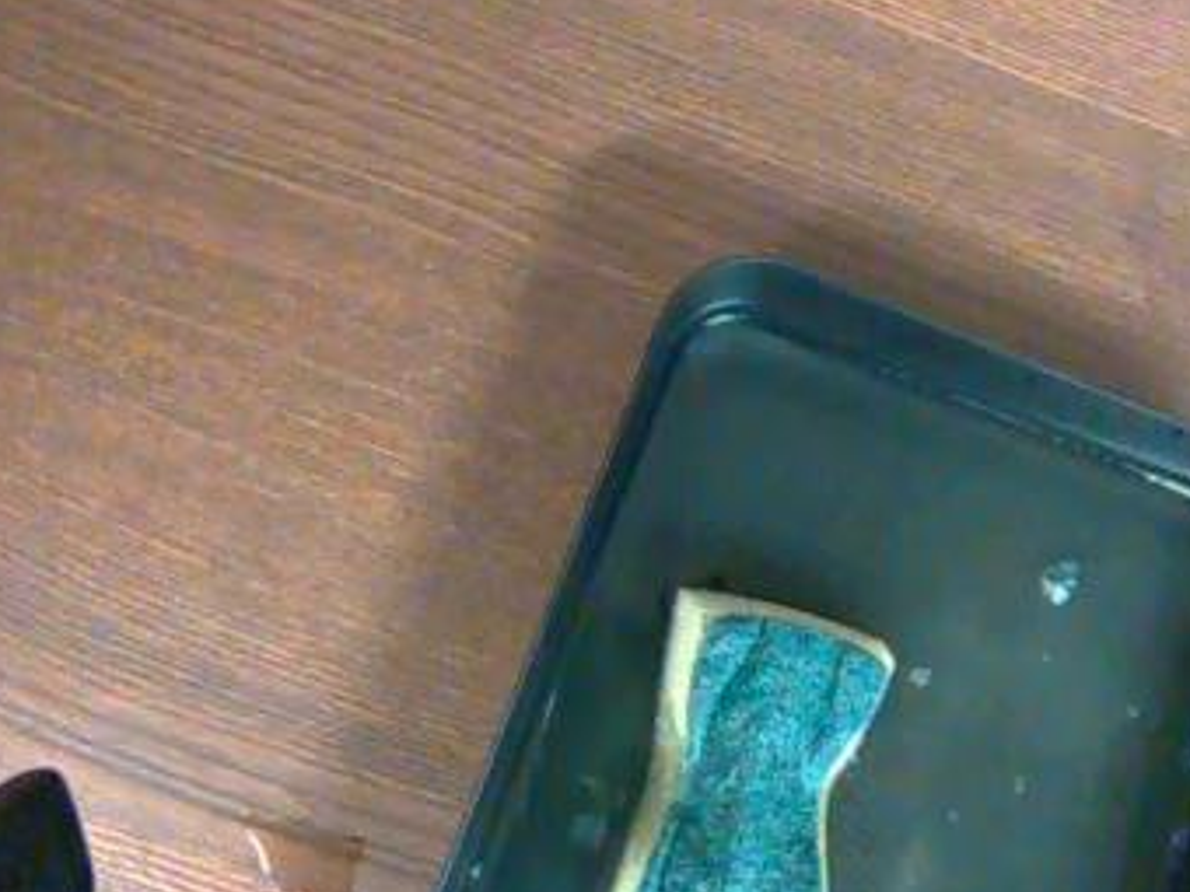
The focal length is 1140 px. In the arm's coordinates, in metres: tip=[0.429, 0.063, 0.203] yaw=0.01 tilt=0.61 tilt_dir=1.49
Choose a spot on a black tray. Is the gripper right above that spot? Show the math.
Black tray: pixel (1069, 757)
Going straight down, the gripper lands at: (600, 669)
Error right in the image: about 0.128 m
Error up in the image: about -0.023 m
Image right, in the arm's axes = (cos(yaw), sin(yaw)) = (cos(0.01), sin(0.01)) = (1.000, 0.010)
Image up, in the arm's axes = (-sin(yaw), cos(yaw)) = (-0.010, 1.000)
Move = error right * image right + error up * image up = 0.128 * (1.000, 0.010) + (-0.023) * (-0.010, 1.000) = (0.128, -0.022) m
Target = tip + move = (0.429, 0.063) + (0.128, -0.022) = (0.557, 0.041) m
Length of the move = sqrt(0.128^2 + (-0.022)^2) = 0.130 m
Lined up (within 0.02 m)? 0.130 >= 0.02, so no
